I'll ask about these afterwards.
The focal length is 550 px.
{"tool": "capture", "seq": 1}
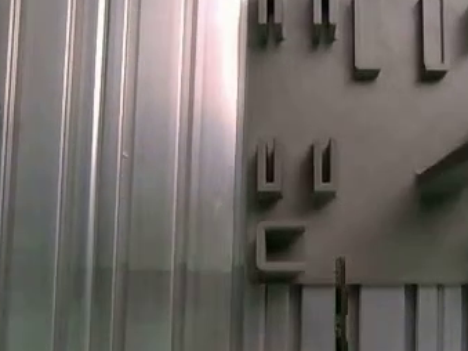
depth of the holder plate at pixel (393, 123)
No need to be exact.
0.37 meters.
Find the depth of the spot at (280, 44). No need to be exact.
0.39 meters.
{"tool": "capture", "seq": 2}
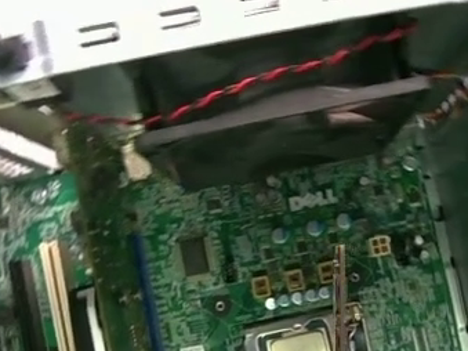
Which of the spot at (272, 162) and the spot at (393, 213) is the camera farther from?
The spot at (393, 213).
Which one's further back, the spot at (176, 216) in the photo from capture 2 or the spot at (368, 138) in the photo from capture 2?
The spot at (176, 216) in the photo from capture 2.
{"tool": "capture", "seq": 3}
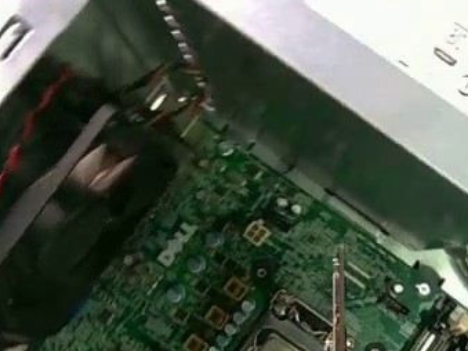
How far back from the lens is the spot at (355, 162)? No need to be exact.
0.21 meters.
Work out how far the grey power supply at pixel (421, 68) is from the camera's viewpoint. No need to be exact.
0.16 meters.
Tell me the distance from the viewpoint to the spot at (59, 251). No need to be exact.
0.20 meters.
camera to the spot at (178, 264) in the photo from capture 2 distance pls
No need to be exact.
0.30 meters.
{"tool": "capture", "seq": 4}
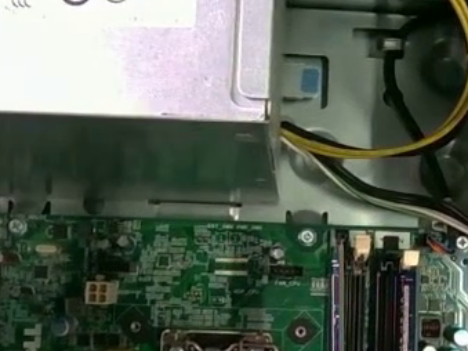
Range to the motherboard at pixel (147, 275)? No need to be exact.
0.25 meters.
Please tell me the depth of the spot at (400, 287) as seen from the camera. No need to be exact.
0.23 meters.
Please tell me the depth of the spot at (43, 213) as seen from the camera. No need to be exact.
0.27 meters.
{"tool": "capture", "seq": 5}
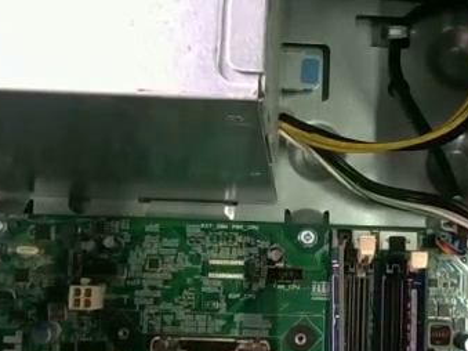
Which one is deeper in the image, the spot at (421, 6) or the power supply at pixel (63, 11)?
The spot at (421, 6).
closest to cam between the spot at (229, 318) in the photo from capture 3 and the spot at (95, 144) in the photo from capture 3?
The spot at (95, 144) in the photo from capture 3.
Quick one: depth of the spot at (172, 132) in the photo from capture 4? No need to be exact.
0.13 meters.
